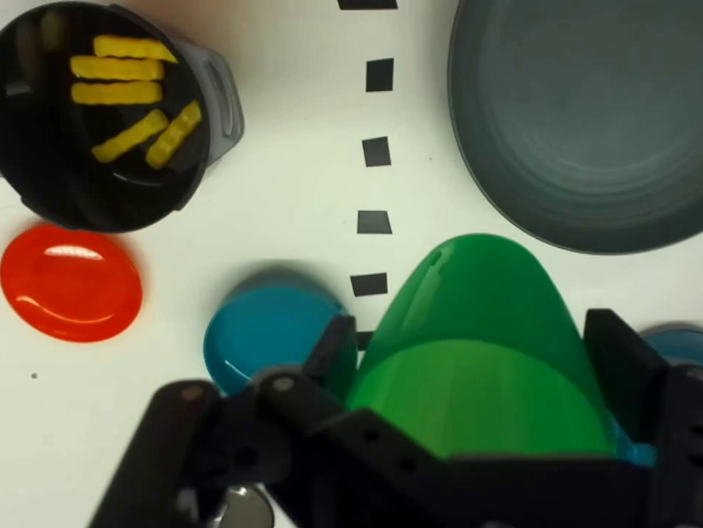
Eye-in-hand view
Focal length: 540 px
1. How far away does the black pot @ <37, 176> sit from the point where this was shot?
~29.7 centimeters
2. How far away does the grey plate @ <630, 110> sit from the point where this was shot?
~36.7 centimeters
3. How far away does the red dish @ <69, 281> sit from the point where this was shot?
~39.3 centimeters
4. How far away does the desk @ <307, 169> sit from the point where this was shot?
~37.7 centimeters
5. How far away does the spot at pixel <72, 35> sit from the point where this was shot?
~29.0 centimeters
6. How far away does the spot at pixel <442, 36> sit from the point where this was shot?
~34.7 centimeters
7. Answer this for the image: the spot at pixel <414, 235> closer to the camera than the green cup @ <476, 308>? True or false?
false
